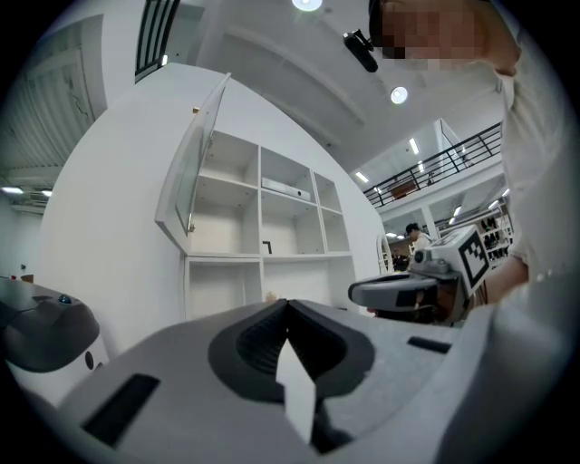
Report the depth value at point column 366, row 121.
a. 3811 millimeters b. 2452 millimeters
a
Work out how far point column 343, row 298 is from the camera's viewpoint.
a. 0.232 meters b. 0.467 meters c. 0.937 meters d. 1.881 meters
c
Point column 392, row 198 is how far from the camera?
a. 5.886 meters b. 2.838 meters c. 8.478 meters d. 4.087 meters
d
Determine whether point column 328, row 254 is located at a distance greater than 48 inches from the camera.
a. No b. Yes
a
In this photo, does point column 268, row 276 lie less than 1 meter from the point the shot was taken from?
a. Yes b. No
a
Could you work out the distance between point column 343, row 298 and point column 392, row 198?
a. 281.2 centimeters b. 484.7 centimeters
b
